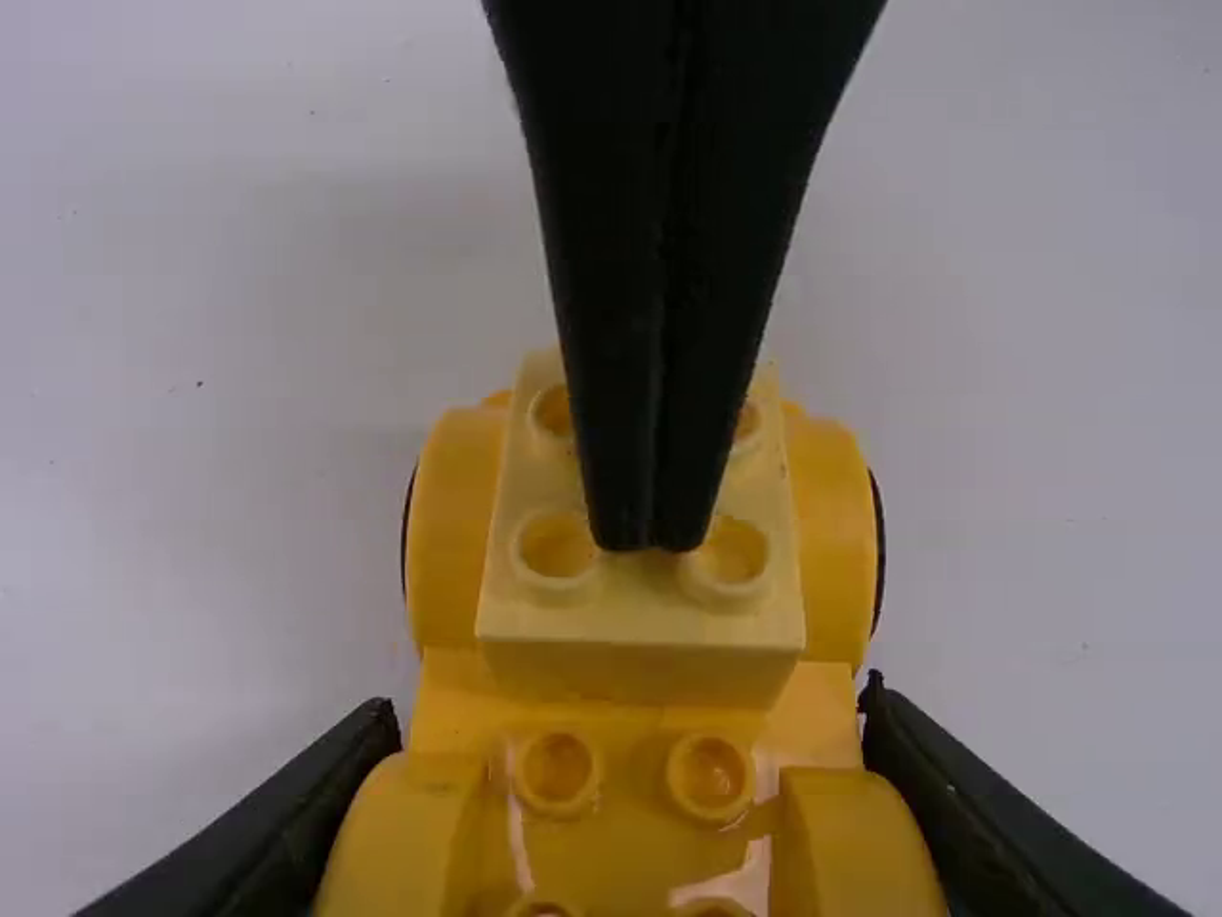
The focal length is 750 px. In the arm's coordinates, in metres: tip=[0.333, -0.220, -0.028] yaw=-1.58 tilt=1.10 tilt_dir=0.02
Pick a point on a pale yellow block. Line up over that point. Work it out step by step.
Pale yellow block: pixel (642, 616)
Going straight down, the gripper lands at: (631, 736)
Error right in the picture: about 0.003 m
Error up in the picture: about 0.003 m
Picture right, in the arm's axes = (cos(yaw), sin(yaw)) = (cos(-1.58), sin(-1.58)) = (-0.009, -1.000)
Picture up, in the arm's axes = (-sin(yaw), cos(yaw)) = (1.000, -0.009)
Move = error right * picture right + error up * picture up = 0.003 * (-0.009, -1.000) + 0.003 * (1.000, -0.009) = (0.003, -0.003) m
Goal = tip + move = (0.333, -0.220) + (0.003, -0.003) = (0.336, -0.223) m
Length of the move = sqrt(0.003^2 + (-0.003)^2) = 0.004 m
Already lined up (within 0.02 m)? 0.004 < 0.02, so yes
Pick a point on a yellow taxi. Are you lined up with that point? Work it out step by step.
Yellow taxi: pixel (638, 740)
Going straight down, the gripper lands at: (631, 736)
Error right in the picture: about 0.002 m
Error up in the picture: about -0.005 m
Picture right, in the arm's axes = (cos(yaw), sin(yaw)) = (cos(-1.58), sin(-1.58)) = (-0.009, -1.000)
Picture up, in the arm's axes = (-sin(yaw), cos(yaw)) = (1.000, -0.009)
Move = error right * picture right + error up * picture up = 0.002 * (-0.009, -1.000) + (-0.005) * (1.000, -0.009) = (-0.005, -0.002) m
Goal = tip + move = (0.333, -0.220) + (-0.005, -0.002) = (0.328, -0.222) m
Length of the move = sqrt((-0.005)^2 + (-0.002)^2) = 0.005 m
Lined up (within 0.02 m)? 0.005 < 0.02, so yes
